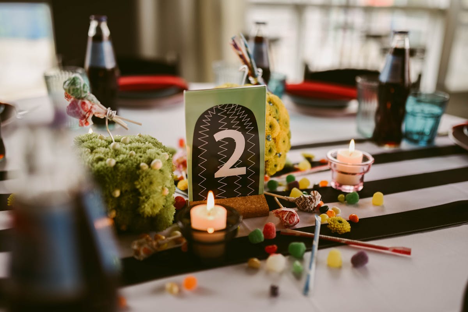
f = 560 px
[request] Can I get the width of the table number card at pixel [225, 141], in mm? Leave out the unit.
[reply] 93
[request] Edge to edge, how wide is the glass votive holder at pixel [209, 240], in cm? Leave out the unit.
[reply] 6.5
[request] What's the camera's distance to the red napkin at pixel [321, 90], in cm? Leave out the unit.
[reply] 109.6
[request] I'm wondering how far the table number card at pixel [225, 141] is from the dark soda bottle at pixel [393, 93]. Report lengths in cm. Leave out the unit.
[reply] 34.1
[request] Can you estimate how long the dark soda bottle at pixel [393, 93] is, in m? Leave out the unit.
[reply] 0.182
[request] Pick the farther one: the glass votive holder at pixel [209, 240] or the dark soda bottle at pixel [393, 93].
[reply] dark soda bottle
